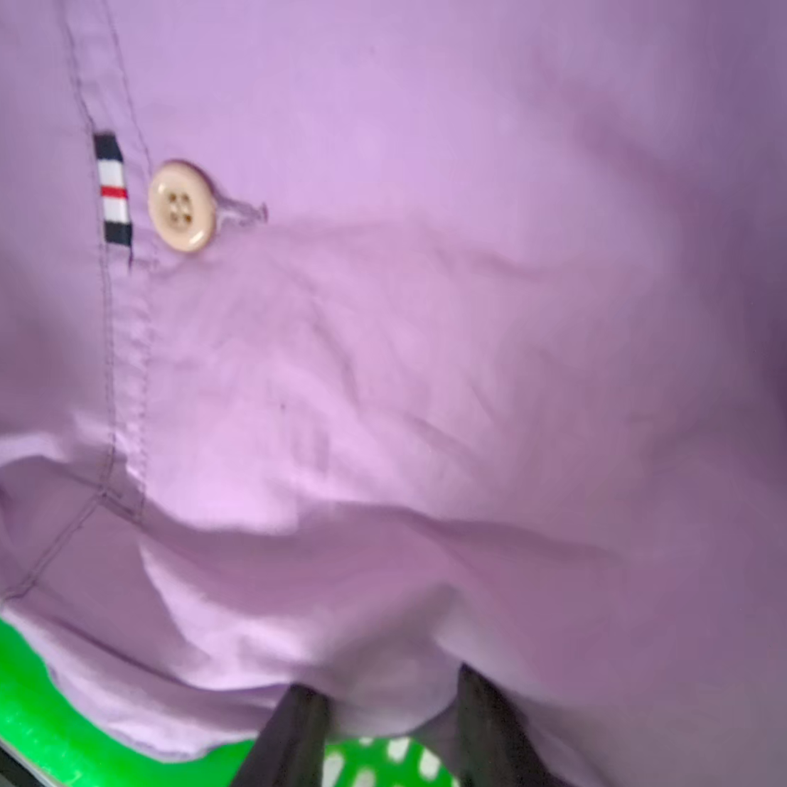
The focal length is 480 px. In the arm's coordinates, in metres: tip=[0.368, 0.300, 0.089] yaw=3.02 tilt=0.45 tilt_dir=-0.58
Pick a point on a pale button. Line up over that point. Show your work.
Pale button: pixel (183, 208)
Where the gripper would land: (397, 697)
Error right in the picture ≈ -0.042 m
Error up in the picture ≈ 0.087 m
Picture right, in the arm's axes = (cos(yaw), sin(yaw)) = (cos(3.02), sin(3.02)) = (-0.993, 0.121)
Picture up, in the arm's axes = (-sin(yaw), cos(yaw)) = (-0.121, -0.993)
Move = error right × picture right + error up × picture up = -0.042 × (-0.993, 0.121) + 0.087 × (-0.121, -0.993) = (0.031, -0.091) m
Target = tip + move = (0.368, 0.300) + (0.031, -0.091) = (0.399, 0.209) m
Length of the move = √(0.031² + (-0.091)²) = 0.096 m
Lined up already (within 0.02 m)? 0.096 ≥ 0.02, so no
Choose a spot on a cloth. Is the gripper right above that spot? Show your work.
Cloth: pixel (613, 401)
Where the gripper would land: (397, 697)
Error right in the picture ≈ 0.032 m
Error up in the picture ≈ 0.057 m
Picture right, in the arm's axes = (cos(yaw), sin(yaw)) = (cos(3.02), sin(3.02)) = (-0.993, 0.121)
Picture up, in the arm's axes = (-sin(yaw), cos(yaw)) = (-0.121, -0.993)
Move = error right × picture right + error up × picture up = 0.032 × (-0.993, 0.121) + 0.057 × (-0.121, -0.993) = (-0.039, -0.053) m
Target = tip + move = (0.368, 0.300) + (-0.039, -0.053) = (0.329, 0.247) m
Length of the move = √((-0.039)² + (-0.053)²) = 0.066 m
Lined up (within 0.02 m)? 0.066 ≥ 0.02, so no
